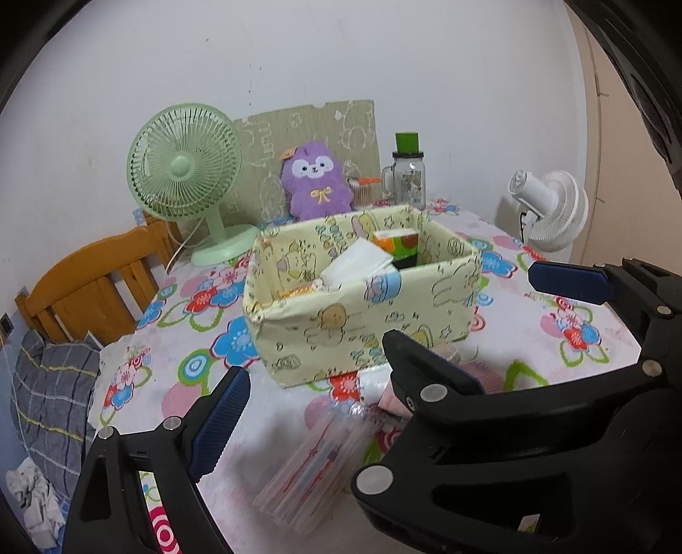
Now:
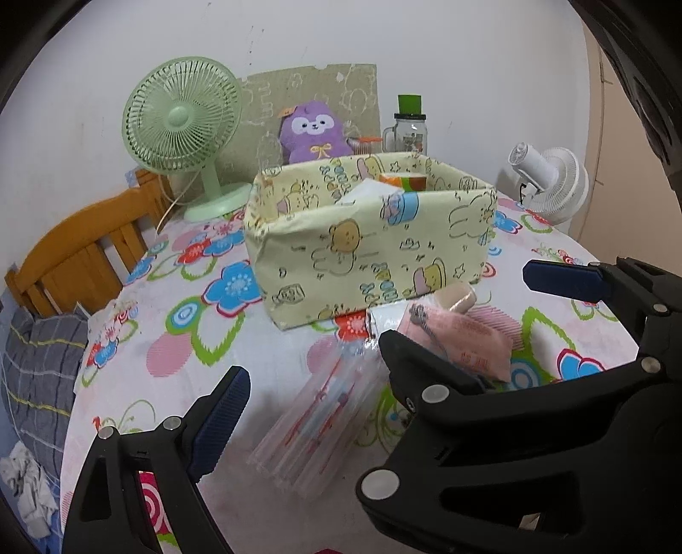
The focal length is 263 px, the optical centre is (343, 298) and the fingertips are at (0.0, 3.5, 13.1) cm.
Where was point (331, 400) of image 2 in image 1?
[321, 457]
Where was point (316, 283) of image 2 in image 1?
[310, 353]
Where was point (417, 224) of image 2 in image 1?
[401, 299]
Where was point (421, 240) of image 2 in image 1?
[405, 312]
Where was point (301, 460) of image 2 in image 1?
[296, 504]
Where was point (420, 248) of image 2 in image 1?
[404, 319]
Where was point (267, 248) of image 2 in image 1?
[263, 329]
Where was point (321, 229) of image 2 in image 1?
[311, 313]
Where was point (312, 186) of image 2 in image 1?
[309, 246]
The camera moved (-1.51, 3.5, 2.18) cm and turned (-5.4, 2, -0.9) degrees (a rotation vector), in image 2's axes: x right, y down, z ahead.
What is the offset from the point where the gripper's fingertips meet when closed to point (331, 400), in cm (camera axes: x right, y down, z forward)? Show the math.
Match in image 1: (321, 457)
Lens distortion: too large to triangulate
Depth by eye ~ 14.4 cm
Right of the camera ~ -0.7 cm
Down from the camera ~ 5.9 cm
From the fingertips = (right, down, depth) - fingertips = (-0.7, 5.9, 14.4) - (0.0, 3.5, 13.1) = (-0.7, 2.4, 1.3) cm
Between the fingers? no
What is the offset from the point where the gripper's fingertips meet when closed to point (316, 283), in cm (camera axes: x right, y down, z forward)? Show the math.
Match in image 1: (310, 353)
Lens distortion: small
With the camera's turn undone = (310, 353) rotated by (5.4, -2, 0.9) degrees = (301, 327)
Parallax in y = 327 - 283 = 44 px
Pixels from centre = 327 - 298 = 29 px
Depth = (focal length * move down - pixels from centre * move ahead) / parallax = (263 * 3.5 - 29 * 2.18) / 44 = (920.5 - 63.22) / 44 = 857.28 / 44 = 19.5 cm
Right of the camera = (x - centre x) * depth / focal length = (316 - 343) * 19.5 / 263 = -2.0 cm
Down from the camera = (y - centre y) * depth / focal length = (283 - 298) * 19.5 / 263 = -1.1 cm
From the fingertips = (right, down, depth) - fingertips = (-2.0, -1.1, 19.5) - (0.0, 3.5, 13.1) = (-2.0, -4.6, 6.4) cm
Between the fingers? no
